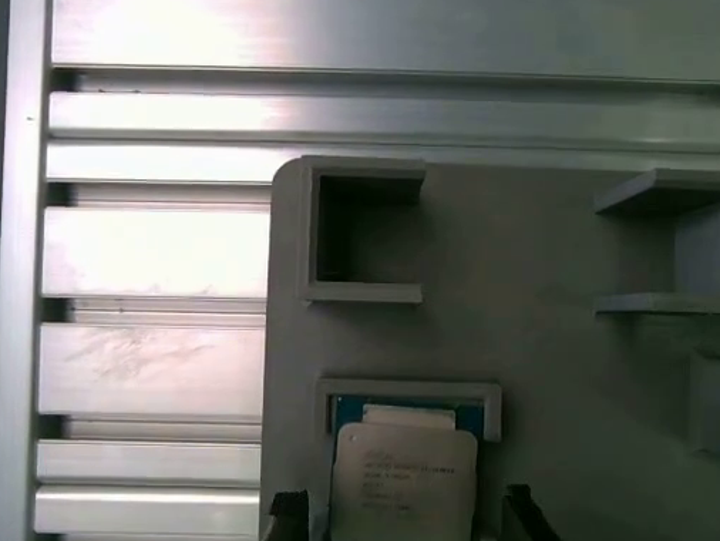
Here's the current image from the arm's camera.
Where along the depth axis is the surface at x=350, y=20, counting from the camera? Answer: It's 19.9 cm away.
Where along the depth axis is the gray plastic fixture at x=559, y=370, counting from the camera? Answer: It's 18.4 cm away.
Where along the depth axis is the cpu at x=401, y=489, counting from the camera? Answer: It's 16.8 cm away.
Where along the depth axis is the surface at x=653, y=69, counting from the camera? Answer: It's 19.7 cm away.
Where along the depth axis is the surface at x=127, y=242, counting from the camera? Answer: It's 19.6 cm away.
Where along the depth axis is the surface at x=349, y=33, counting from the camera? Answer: It's 19.9 cm away.
